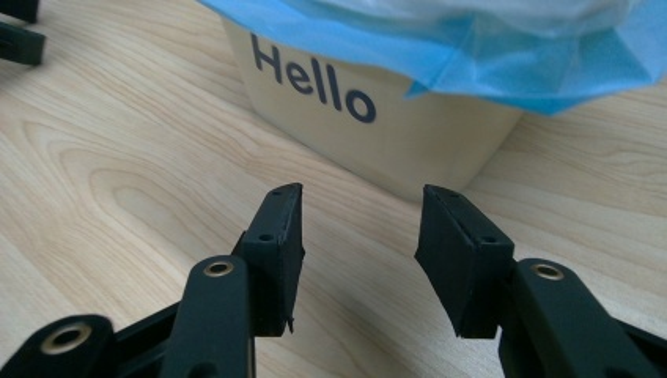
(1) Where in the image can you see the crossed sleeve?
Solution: no crossed sleeve visible
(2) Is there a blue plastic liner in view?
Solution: yes
